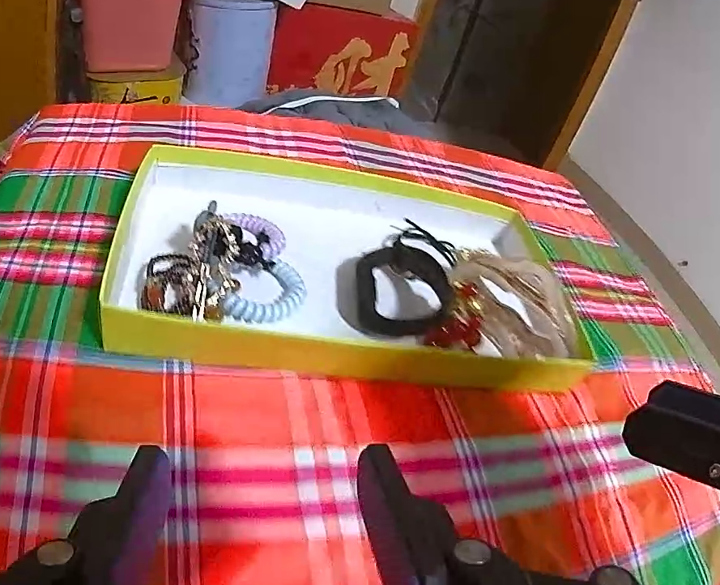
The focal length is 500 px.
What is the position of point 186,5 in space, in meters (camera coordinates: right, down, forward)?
(-0.329, -0.606, 0.866)

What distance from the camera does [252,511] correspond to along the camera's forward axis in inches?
7.35

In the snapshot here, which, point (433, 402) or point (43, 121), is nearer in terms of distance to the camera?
point (433, 402)

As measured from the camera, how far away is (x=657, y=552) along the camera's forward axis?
0.234 metres

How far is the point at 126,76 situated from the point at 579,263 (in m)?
0.845

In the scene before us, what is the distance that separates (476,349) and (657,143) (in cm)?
187.4

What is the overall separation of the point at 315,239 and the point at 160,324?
0.462 ft

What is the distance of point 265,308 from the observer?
0.258 meters

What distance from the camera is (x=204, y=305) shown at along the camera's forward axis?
0.780ft

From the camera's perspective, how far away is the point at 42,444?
17.1cm

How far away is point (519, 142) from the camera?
2.099 m

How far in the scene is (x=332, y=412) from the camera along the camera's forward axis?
0.774ft

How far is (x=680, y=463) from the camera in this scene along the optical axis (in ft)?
0.442

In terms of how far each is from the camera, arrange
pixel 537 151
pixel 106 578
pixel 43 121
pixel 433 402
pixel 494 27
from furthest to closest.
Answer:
pixel 537 151 → pixel 494 27 → pixel 43 121 → pixel 433 402 → pixel 106 578

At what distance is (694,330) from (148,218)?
6.256 feet

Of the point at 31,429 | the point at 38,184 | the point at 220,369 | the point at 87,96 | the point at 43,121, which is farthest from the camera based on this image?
the point at 87,96

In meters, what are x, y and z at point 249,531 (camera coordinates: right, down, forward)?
(-0.042, 0.096, 0.180)

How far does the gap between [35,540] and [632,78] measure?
7.224ft

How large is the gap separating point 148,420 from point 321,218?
0.192 metres

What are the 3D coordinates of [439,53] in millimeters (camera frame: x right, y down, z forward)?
(339, -920, 1761)

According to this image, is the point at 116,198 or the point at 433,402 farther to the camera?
the point at 116,198

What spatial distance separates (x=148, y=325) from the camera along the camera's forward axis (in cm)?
20.5

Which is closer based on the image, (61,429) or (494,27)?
(61,429)
